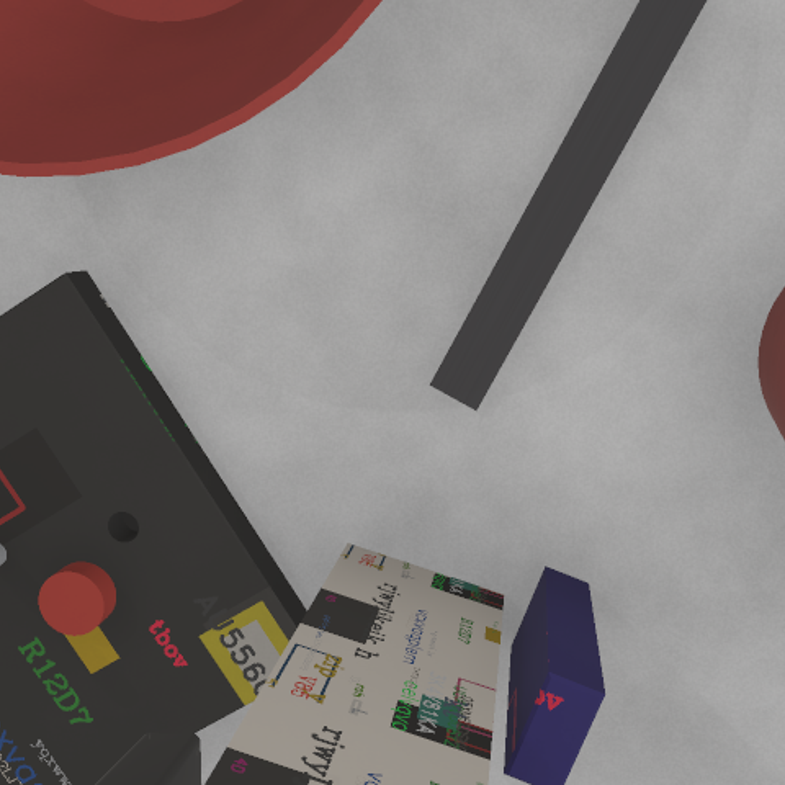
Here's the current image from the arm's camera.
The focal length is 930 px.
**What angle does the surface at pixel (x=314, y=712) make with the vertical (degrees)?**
0

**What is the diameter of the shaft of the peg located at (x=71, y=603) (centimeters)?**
1.7

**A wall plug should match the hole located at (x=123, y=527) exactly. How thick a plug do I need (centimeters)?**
0.8

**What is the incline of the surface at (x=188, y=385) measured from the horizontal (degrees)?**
0

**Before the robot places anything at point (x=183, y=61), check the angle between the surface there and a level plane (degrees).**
58

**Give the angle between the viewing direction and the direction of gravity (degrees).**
13

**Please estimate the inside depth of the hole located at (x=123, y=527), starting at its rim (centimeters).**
0.9

